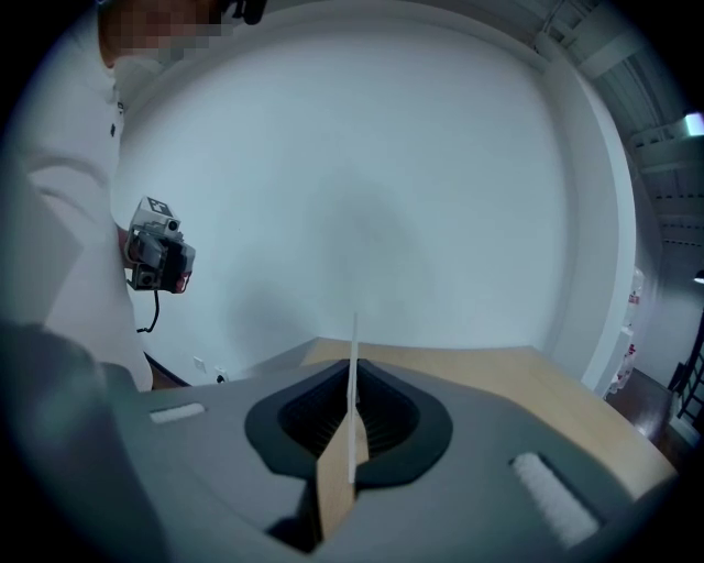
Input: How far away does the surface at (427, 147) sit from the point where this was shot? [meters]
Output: 0.449 meters
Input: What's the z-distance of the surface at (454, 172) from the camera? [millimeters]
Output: 453 millimeters
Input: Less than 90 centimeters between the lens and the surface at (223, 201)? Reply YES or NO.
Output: YES
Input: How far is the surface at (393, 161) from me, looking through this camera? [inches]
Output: 18.5 inches
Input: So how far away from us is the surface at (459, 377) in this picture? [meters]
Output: 0.409 meters
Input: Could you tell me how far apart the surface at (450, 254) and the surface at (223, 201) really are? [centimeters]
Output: 89.1 centimeters
